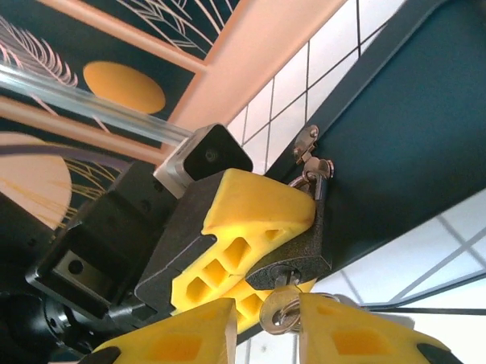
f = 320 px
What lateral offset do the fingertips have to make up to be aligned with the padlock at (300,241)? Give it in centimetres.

1.3 centimetres right

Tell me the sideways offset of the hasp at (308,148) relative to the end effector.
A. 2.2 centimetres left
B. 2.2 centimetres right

B. 2.2 centimetres right

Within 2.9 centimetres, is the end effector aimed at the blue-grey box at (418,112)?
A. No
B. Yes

A. No

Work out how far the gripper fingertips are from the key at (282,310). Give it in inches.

0.3 inches

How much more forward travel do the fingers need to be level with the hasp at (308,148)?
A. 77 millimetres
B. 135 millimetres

A. 77 millimetres

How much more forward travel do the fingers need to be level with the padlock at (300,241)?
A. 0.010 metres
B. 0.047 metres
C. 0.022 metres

C. 0.022 metres

